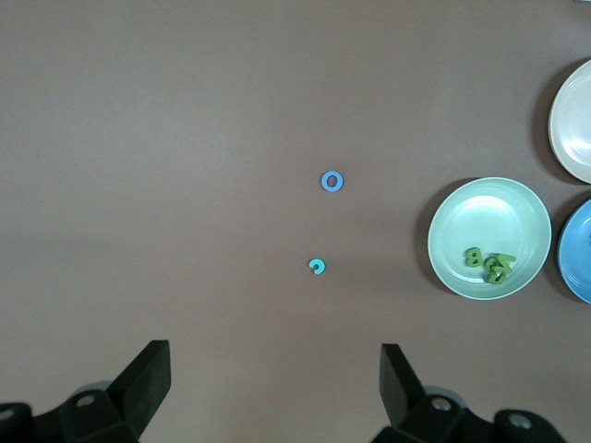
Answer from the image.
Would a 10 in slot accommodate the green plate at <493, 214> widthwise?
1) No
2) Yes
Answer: 2
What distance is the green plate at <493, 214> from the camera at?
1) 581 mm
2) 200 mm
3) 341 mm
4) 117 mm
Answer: 1
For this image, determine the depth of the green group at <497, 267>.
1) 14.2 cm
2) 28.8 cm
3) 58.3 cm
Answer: 3
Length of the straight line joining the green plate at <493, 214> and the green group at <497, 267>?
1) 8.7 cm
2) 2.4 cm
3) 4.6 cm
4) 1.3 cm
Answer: 1
